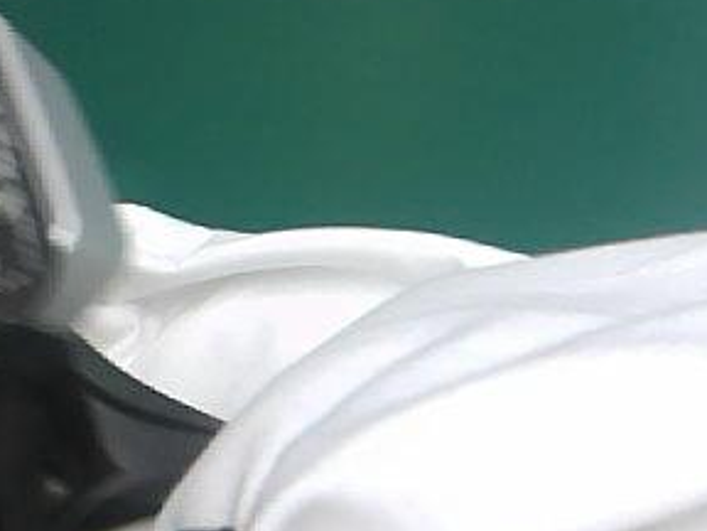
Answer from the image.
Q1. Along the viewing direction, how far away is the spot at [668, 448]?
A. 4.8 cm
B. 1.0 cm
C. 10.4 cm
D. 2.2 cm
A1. C

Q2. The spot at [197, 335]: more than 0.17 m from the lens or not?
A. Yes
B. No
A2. A

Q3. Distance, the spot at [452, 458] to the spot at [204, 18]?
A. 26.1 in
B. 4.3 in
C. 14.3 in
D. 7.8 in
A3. C

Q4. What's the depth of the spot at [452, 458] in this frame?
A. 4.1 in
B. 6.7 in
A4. A

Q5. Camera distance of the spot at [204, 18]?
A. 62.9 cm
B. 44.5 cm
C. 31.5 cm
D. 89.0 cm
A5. B

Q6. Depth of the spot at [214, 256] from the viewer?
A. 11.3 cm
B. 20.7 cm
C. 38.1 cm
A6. C

